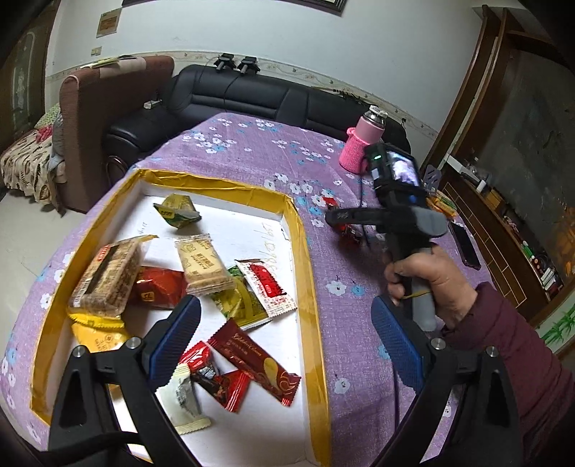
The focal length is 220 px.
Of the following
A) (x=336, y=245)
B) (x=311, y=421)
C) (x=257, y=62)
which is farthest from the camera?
(x=257, y=62)

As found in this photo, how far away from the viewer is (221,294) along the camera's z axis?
194 millimetres

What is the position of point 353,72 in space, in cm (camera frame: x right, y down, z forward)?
(51.4, -123.6, 126.4)

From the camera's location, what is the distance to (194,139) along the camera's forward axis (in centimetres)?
42.1

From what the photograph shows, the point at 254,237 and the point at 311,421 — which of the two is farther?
the point at 254,237

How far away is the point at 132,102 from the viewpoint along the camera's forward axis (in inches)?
37.07

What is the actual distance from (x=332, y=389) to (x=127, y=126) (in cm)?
137.6

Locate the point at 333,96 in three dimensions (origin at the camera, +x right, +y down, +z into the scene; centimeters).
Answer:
(33.8, -98.9, 130.9)

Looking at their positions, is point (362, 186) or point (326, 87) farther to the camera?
point (326, 87)

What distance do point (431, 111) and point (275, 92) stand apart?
132.9cm

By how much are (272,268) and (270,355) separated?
10.5 cm

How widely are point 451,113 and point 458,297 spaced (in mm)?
1794

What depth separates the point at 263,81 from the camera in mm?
1206

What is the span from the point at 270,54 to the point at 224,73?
1.233 feet

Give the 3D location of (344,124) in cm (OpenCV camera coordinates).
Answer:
(40.7, -77.9, 134.7)

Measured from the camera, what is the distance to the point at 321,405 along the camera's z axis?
0.425 feet

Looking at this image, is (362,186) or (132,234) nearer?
(132,234)

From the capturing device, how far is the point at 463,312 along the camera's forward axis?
0.17m

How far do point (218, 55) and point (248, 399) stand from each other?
1856mm

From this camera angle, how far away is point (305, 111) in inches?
50.56

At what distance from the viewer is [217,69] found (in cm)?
113.9

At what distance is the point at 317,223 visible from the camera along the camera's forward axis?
1.130ft

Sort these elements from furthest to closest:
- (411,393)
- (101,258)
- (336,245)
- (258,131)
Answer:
(258,131) → (336,245) → (411,393) → (101,258)
